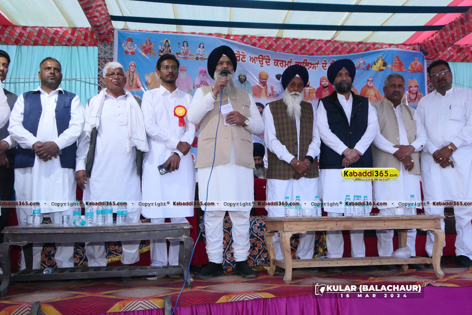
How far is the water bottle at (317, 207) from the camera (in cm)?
350.0
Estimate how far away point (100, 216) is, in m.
3.024
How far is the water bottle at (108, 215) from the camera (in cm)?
298.0
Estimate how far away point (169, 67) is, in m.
3.740
